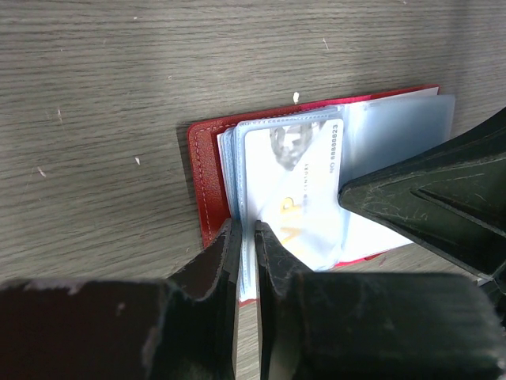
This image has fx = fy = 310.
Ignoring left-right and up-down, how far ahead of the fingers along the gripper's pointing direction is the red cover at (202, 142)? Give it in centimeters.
2.2 centimeters.

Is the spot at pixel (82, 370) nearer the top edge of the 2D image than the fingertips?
No.

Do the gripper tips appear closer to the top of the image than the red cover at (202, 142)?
No.

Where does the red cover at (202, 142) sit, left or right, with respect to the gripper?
Left, judging by the image.

